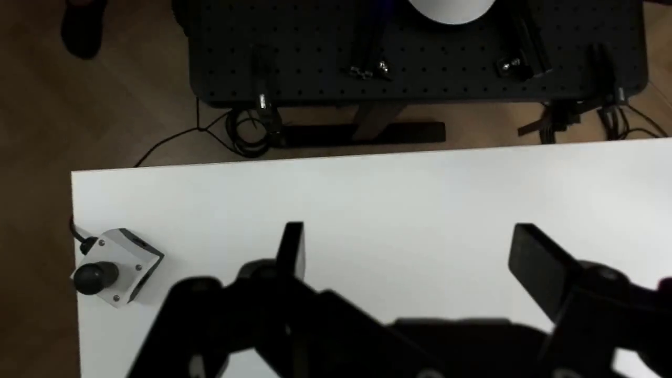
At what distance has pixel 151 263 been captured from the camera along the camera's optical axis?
51.8cm

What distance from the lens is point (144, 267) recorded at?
508mm

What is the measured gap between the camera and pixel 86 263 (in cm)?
49.7

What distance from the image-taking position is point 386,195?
1.937ft

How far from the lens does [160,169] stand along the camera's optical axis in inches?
22.06

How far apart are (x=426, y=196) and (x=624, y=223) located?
0.33m

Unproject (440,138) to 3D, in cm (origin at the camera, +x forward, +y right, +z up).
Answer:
(131.1, 35.0, 17.9)

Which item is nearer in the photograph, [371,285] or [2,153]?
[371,285]

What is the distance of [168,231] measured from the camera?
561 millimetres

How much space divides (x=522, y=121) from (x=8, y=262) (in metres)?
1.81

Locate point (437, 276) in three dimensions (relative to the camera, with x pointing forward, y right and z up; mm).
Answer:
(596, 154, -132)

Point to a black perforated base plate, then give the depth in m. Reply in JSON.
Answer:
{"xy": [315, 68], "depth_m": 0.545}

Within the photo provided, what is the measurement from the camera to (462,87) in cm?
56.5

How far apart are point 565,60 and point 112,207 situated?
27.63 inches

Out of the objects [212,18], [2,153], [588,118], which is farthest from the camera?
[588,118]

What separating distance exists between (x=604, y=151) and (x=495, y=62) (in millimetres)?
240

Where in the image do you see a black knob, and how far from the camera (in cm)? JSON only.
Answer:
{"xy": [91, 278], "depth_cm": 45.6}

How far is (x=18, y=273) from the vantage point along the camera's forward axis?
1.24 meters

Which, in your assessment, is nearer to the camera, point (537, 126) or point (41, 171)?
point (537, 126)
